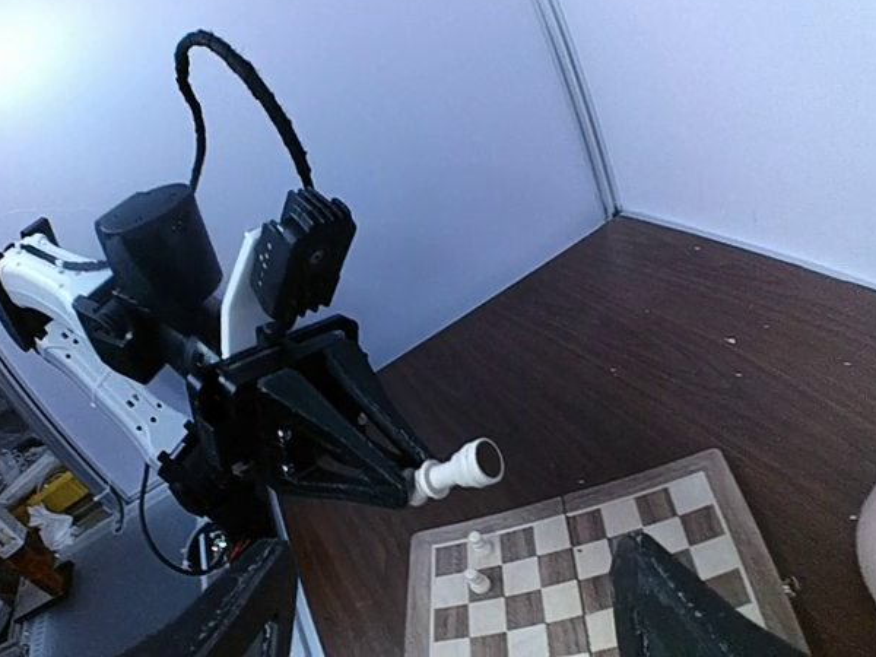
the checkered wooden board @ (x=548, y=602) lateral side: right
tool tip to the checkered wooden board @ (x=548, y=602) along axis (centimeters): 14
